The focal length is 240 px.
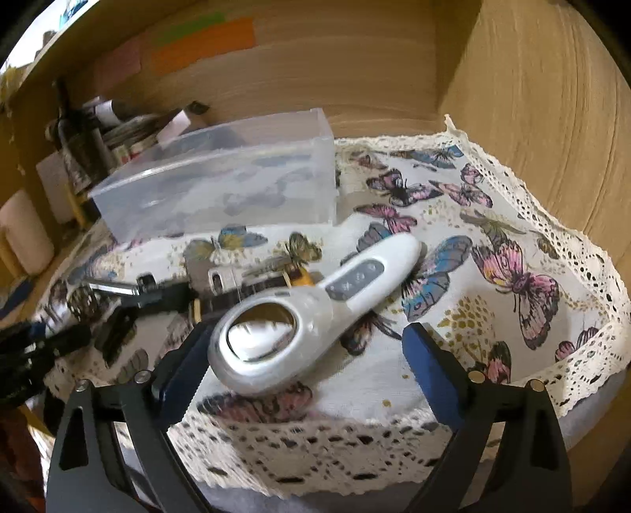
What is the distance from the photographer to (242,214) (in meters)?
0.206

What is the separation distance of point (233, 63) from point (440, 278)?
45.0cm

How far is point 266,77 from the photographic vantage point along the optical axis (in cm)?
33.1

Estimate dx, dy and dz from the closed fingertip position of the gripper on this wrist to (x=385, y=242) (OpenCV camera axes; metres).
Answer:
(0.049, -0.049, 0.026)

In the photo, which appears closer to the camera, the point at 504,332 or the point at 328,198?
the point at 504,332

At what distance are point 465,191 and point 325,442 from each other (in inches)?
10.82

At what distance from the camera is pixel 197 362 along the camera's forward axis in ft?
0.283

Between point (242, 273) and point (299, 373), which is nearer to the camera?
point (299, 373)

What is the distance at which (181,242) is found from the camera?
0.690 feet

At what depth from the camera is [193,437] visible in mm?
86

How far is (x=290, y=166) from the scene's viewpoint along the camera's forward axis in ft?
0.570

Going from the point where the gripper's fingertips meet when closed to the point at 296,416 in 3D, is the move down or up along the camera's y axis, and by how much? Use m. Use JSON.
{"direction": "down", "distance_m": 0.035}

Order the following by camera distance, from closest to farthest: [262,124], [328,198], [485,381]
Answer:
1. [485,381]
2. [328,198]
3. [262,124]

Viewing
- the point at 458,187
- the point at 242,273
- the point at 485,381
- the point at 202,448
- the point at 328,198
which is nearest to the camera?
the point at 485,381

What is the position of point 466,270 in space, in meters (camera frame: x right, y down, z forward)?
(0.096, 0.005, 0.126)

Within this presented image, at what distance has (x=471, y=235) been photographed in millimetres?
146

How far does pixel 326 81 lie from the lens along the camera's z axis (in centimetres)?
33.5

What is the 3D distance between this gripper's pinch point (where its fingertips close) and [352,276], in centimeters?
3.7

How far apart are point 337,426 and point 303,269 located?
0.318ft

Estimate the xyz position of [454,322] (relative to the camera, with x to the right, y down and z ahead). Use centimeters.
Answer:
(7.4, 3.1, 10.6)

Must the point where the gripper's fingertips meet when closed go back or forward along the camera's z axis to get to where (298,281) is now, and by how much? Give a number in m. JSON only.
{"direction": "forward", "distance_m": 0.019}

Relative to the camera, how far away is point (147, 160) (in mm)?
275

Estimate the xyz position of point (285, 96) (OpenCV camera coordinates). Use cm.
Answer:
(-4.2, -29.0, 35.6)

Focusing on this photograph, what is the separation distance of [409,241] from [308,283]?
2.86 inches

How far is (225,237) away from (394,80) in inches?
15.32

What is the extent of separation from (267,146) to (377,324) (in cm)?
14.1
